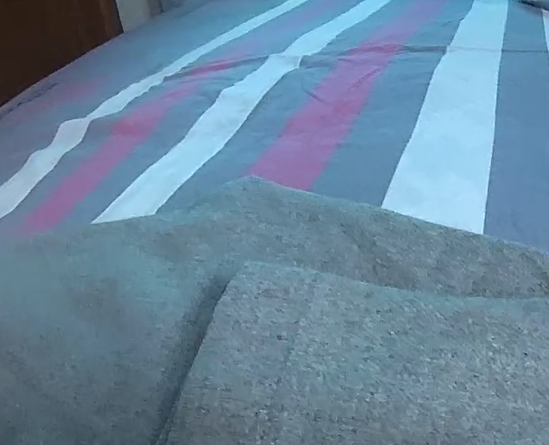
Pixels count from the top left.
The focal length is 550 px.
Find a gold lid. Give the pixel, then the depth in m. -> I can't find the gold lid in this picture.
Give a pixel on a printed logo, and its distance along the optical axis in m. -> I can't tell, because I don't see any printed logo.
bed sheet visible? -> yes
